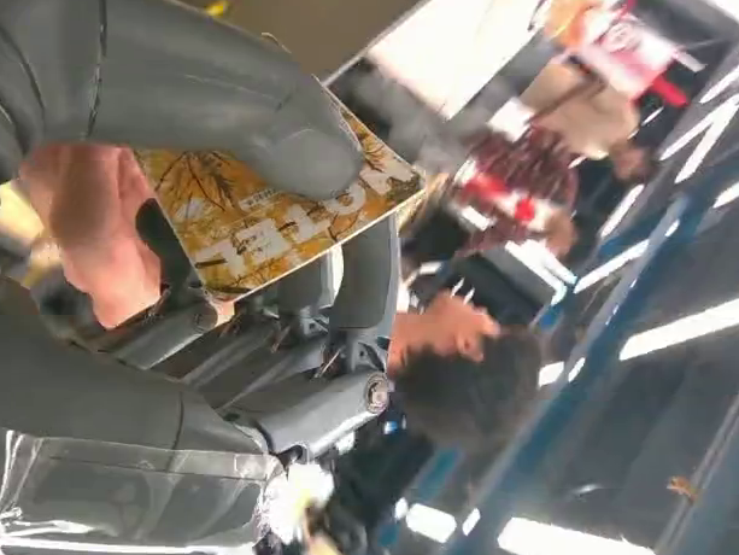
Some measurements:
what is distance of the surface at (417, 76) to the camera
Give it in meters. Leave out the unit. 0.66
How far does the surface at (737, 427) lie from the point of view of this shot? Give it in meters. Leave out the unit. 2.04
If I drew a straight line from the surface at (734, 457) to the surface at (417, 76), how long would it be? Give it in meters. Leave out the unit. 2.10
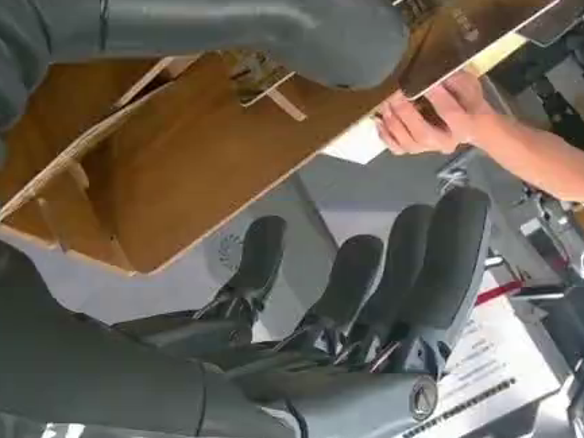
what is distance of the surface at (221, 104) to the camera
Give it in meters. Leave out the unit. 0.24
How far does the surface at (229, 147) lie from the point of view of this shot? Give it in meters. Leave out the unit. 0.24
If I drew a straight line from the surface at (316, 131) to the surface at (221, 104), how long would it be? Give it in meters. Leave out the unit. 0.05
